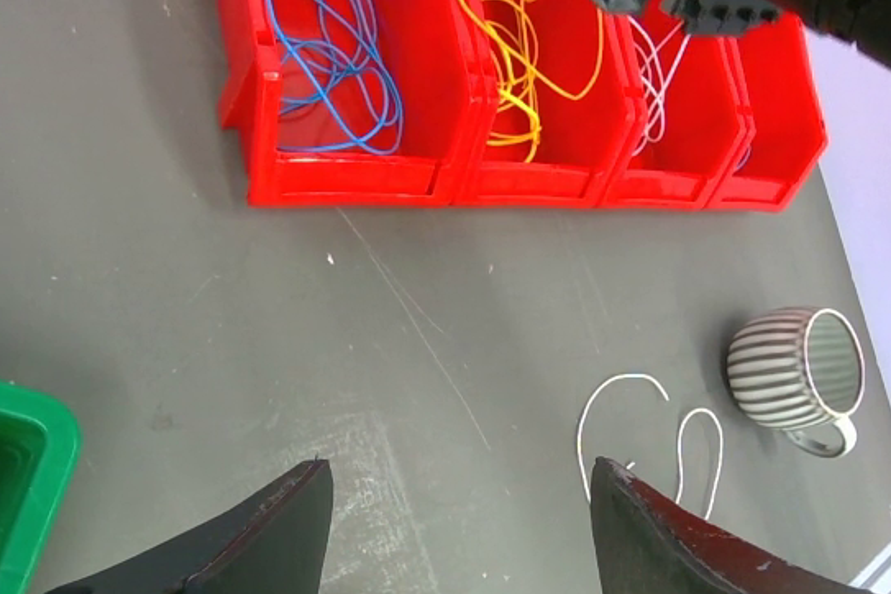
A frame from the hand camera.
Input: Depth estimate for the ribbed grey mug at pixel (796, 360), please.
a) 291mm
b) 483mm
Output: b
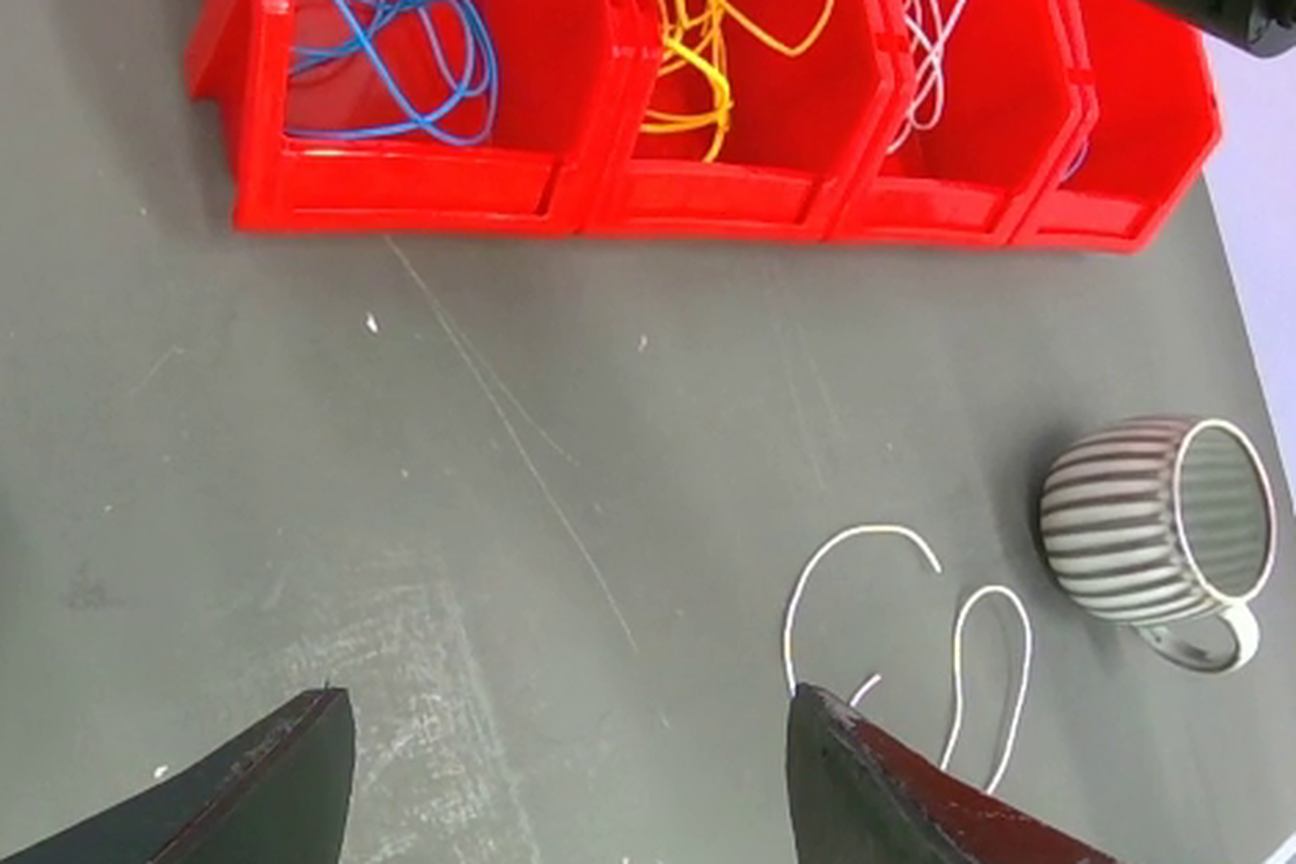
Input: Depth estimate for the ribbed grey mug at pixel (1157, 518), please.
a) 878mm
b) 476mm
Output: b
